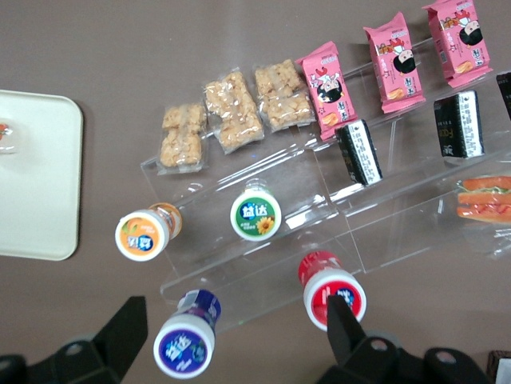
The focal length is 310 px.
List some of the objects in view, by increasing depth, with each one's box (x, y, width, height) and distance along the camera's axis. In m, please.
- packaged sandwich: [458, 176, 53, 47], 0.313 m
- orange gum bottle: [115, 202, 67, 60], 0.335 m
- black snack package: [434, 90, 51, 68], 0.346 m
- black snack package: [335, 120, 47, 66], 0.349 m
- pink snack packet: [423, 0, 69, 88], 0.405 m
- pink snack packet: [363, 12, 63, 102], 0.409 m
- pink snack packet: [295, 42, 63, 98], 0.419 m
- packaged sandwich: [0, 118, 19, 36], 0.495 m
- clear plastic display rack: [141, 39, 370, 293], 0.496 m
- white tray: [0, 90, 82, 171], 0.503 m

